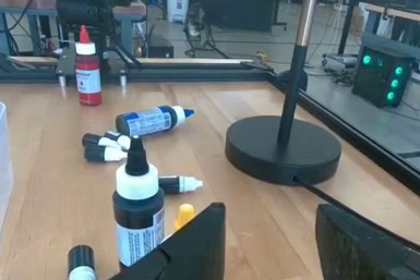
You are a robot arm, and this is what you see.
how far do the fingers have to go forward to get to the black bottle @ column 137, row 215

About 10.9 centimetres.

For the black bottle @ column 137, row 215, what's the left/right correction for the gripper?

It's 7.4 centimetres left.

